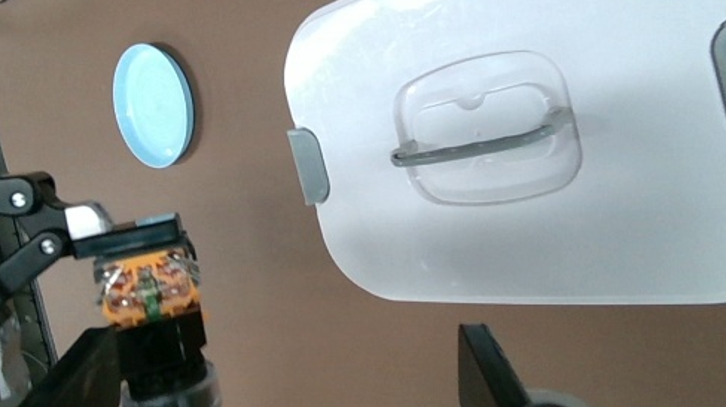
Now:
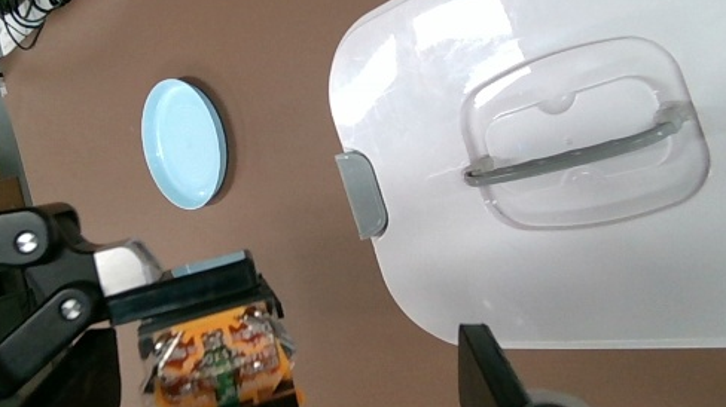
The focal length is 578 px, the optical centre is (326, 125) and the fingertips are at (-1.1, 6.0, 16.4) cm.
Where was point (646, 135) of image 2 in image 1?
[532, 134]
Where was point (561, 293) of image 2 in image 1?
[465, 257]
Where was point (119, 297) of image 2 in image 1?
[82, 240]
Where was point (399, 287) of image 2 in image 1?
[336, 247]
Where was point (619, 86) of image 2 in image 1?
[519, 91]
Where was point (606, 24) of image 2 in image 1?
[513, 38]
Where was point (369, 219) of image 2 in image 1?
[314, 188]
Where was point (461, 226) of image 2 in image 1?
[390, 198]
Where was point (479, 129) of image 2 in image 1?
[409, 118]
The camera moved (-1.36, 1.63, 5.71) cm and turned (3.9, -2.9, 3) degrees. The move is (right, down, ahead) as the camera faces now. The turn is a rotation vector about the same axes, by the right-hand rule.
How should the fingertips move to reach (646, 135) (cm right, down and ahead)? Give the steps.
In image 1: (532, 134)
Lens distortion: small
Without the rotation = (532, 134) rotated by (-3.9, 2.9, -3) degrees = (567, 162)
Shift in x = 567 − 646 = -79 px
Pixels from centre = 567 − 326 = 241 px
Depth = (focal length × move right − pixels from centre × move ahead) ÷ shift = (578 × (-1.36) − 241 × 5.71) ÷ (-79) = (-786.08 − 1376.11) ÷ (-79) = -2162.19 ÷ (-79) = 27.4 cm
Right of the camera ≈ 15.3 cm
Down from the camera ≈ 0.5 cm
From the fingertips = (right, down, depth) − fingertips = (15.3, 0.5, 27.4) − (-1.1, 6.0, 16.4) = (16.4, -5.5, 11.0) cm
Between the fingers? no
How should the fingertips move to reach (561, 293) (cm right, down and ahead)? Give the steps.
In image 1: (465, 257)
Lens distortion: small
Without the rotation = (465, 257) rotated by (-3.9, 2.9, -3) degrees = (507, 293)
Shift in x = 507 − 561 = -54 px
Pixels from centre = 507 − 326 = 181 px
Depth = (focal length × move right − pixels from centre × move ahead) ÷ shift = (578 × (-1.36) − 181 × 5.71) ÷ (-54) = (-786.08 − 1033.51) ÷ (-54) = -1819.59 ÷ (-54) = 33.7 cm
Right of the camera = (x − centre x) × depth ÷ focal length = (561 − 326) × 33.7 ÷ 578 = 13.7 cm
Down from the camera = (y − centre y) × depth ÷ focal length = (293 − 125) × 33.7 ÷ 578 = 9.8 cm
From the fingertips = (right, down, depth) − fingertips = (13.7, 9.8, 33.7) − (-1.1, 6.0, 16.4) = (14.8, 3.8, 17.3) cm
Between the fingers? no
